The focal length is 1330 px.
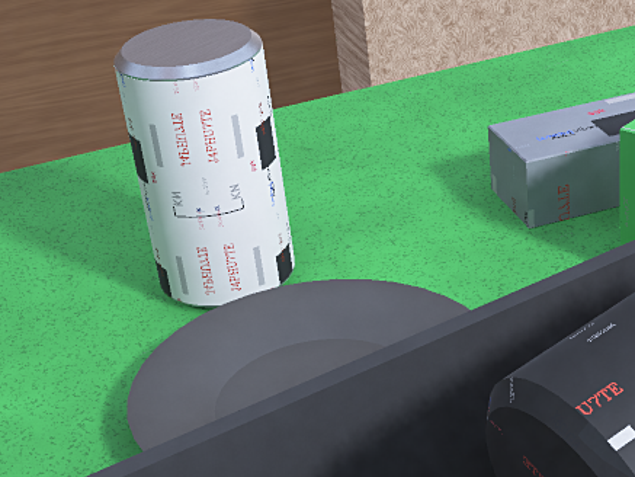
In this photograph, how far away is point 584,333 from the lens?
1.235 feet

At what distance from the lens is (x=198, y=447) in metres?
0.417

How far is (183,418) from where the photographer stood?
0.541 metres

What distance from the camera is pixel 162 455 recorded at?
0.413 metres

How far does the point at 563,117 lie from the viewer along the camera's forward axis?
68.7 centimetres
